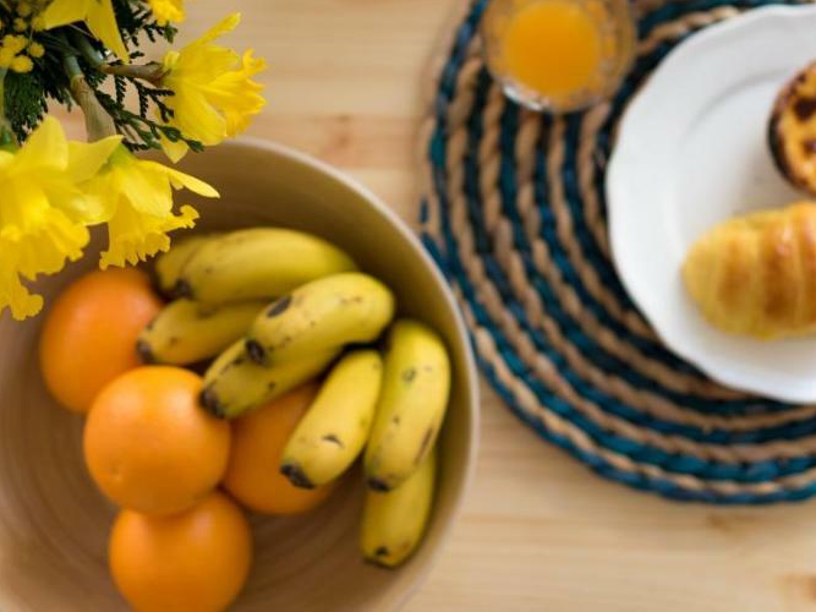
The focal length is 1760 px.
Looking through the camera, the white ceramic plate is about 38.9 inches away.
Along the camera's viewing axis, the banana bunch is 32.7 inches out.
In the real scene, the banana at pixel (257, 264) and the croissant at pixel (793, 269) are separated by 11.2 inches, point to point.
